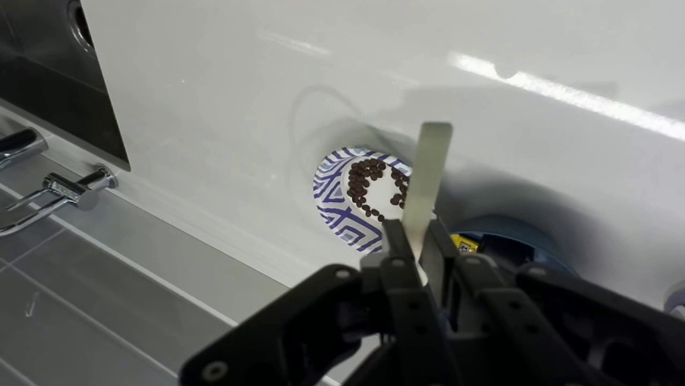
greater camera distance (the spot at <417, 82>, the spot at <158, 288>) - The spot at <158, 288>
farther from viewpoint the spot at <666, 54> vs the spot at <303, 112> - The spot at <303, 112>
depth to the spot at <417, 186> - 6.0 inches
the spot at <158, 288> distance from the spot at <303, 112> - 17.5 inches
farther one between the spot at <534, 128> and the spot at <267, 338> - The spot at <534, 128>
range the spot at <534, 128> to the spot at <417, 186> - 9.2 inches
